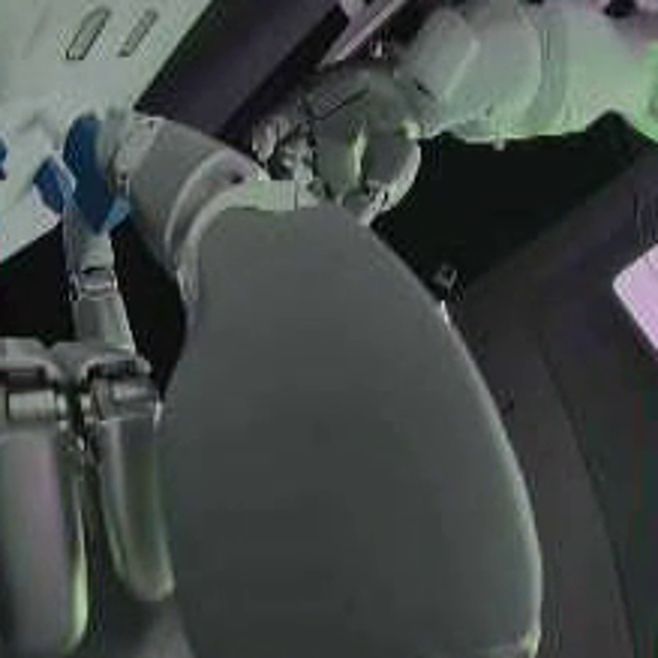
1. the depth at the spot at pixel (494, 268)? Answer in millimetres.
2856
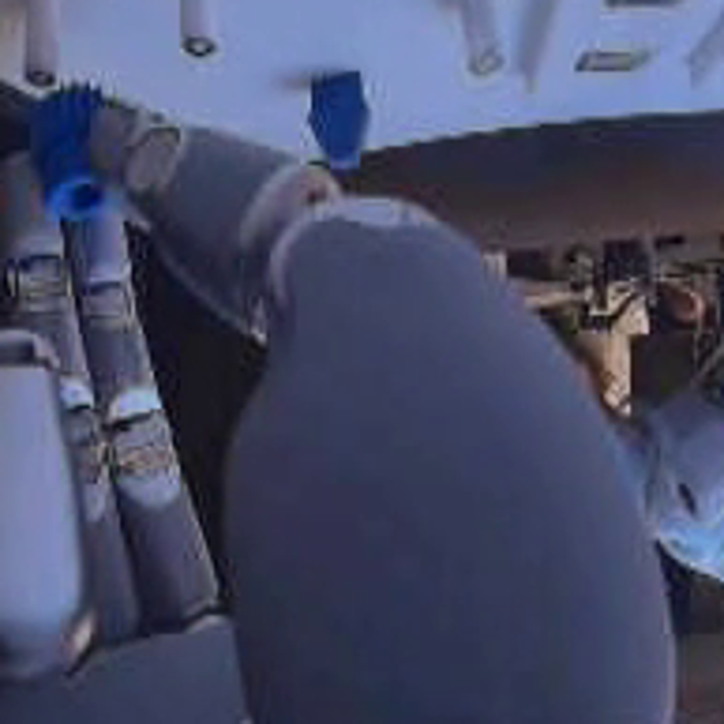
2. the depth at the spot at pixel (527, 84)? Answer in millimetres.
182
